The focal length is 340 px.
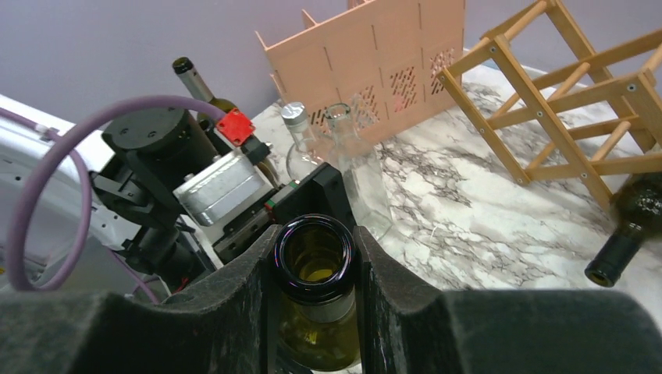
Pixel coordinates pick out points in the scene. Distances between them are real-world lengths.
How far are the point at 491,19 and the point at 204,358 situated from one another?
834mm

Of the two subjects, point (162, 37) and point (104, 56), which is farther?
point (162, 37)

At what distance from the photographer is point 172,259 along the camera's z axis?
1.859 ft

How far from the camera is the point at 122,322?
4.1 cm

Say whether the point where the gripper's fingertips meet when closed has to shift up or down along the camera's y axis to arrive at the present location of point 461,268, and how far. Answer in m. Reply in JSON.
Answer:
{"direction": "down", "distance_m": 0.098}

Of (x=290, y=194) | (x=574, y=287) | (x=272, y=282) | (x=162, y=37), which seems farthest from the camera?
(x=162, y=37)

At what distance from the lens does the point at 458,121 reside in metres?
0.67

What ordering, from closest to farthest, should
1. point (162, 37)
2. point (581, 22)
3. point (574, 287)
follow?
point (574, 287) → point (581, 22) → point (162, 37)

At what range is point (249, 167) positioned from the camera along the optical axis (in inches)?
7.81

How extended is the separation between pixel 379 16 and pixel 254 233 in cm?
40.3

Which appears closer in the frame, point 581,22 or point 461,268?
point 461,268

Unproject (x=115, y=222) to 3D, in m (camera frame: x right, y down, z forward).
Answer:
(-0.303, 0.046, 0.469)

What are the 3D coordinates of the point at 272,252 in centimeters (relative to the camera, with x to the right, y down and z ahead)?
(-2.1, 2.2, 12.1)

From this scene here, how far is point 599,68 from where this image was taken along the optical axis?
45.3cm

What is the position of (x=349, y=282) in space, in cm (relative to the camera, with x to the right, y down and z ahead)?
(0.6, 3.2, 11.5)

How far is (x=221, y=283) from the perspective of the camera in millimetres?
85

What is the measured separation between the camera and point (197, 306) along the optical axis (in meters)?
0.07

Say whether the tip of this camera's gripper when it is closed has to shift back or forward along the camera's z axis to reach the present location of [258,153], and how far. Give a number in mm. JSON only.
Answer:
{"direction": "forward", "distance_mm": 55}

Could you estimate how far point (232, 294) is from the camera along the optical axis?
76mm

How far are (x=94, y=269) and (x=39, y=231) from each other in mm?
154

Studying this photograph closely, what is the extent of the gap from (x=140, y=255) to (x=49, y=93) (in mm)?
353

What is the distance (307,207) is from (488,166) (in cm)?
43.9

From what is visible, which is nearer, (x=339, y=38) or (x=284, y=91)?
(x=339, y=38)

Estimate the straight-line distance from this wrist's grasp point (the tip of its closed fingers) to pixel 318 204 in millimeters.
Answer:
122

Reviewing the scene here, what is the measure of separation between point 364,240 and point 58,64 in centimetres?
71.2

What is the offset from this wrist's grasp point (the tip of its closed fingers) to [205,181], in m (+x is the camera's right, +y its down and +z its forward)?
(-0.065, -0.023, 0.039)

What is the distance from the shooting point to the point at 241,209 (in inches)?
9.55
